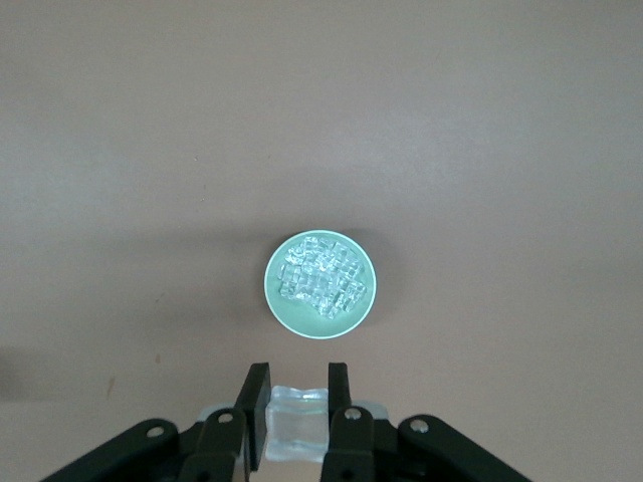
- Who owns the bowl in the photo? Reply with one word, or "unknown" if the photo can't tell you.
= Unknown
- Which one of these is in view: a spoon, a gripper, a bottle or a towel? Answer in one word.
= Gripper
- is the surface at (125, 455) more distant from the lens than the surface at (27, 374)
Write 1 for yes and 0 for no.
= 0
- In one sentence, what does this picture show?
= A black gripper with clear pads is positioned near a small pale green bowl holding clear, ice-like cubes on a plain greyish-beige surface.
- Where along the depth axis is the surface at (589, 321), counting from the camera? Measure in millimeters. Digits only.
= 517
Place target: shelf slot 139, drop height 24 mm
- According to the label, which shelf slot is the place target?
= Shelf slot 139
